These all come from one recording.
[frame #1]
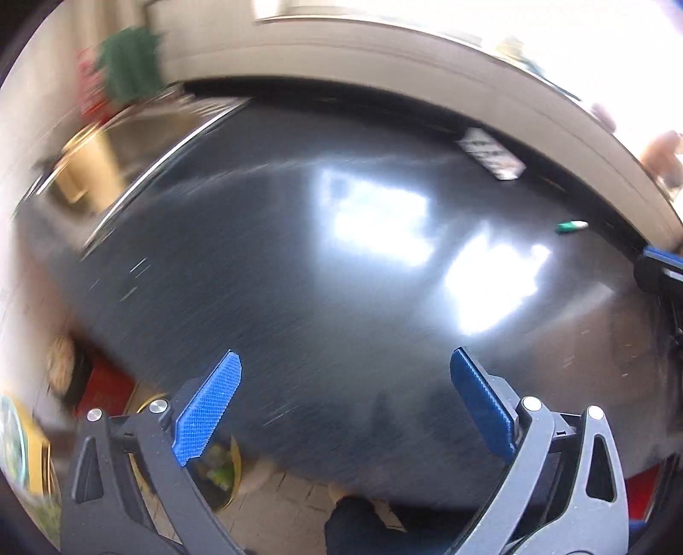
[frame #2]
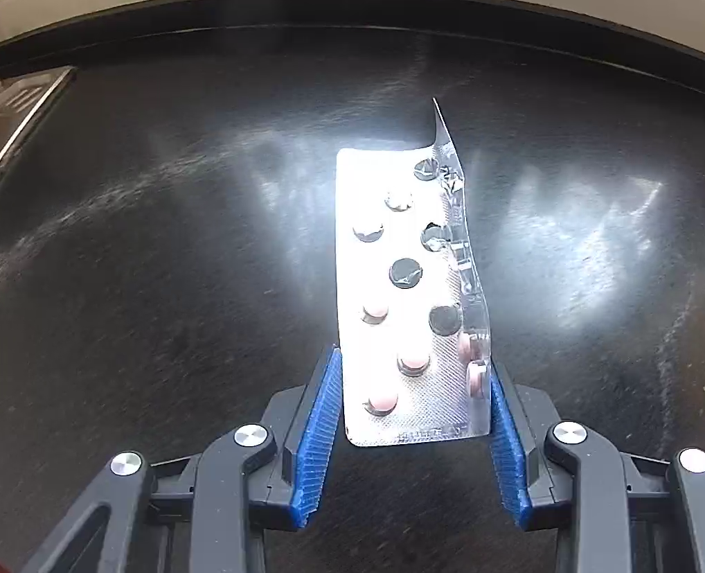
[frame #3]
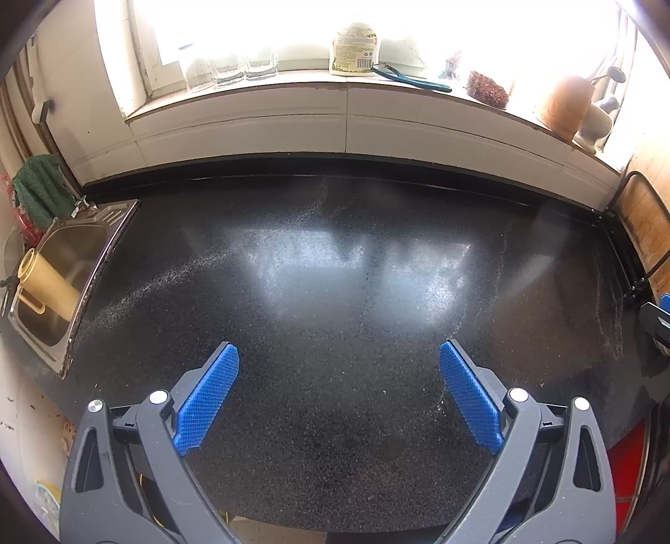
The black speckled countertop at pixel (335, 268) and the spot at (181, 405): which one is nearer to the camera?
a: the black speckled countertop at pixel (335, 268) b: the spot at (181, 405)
b
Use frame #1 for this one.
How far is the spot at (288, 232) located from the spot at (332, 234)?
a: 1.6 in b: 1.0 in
a
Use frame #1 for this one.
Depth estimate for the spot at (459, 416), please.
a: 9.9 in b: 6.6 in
b
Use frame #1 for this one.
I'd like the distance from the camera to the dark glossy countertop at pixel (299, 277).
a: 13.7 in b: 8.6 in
b
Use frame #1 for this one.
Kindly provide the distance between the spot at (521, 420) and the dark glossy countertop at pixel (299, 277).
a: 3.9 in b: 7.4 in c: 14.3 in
b
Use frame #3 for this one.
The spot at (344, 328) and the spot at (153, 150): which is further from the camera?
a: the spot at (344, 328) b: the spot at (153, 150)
b
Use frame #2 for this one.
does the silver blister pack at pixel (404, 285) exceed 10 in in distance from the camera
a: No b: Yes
a
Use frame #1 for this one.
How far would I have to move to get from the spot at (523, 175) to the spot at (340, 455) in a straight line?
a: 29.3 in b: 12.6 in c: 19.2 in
c
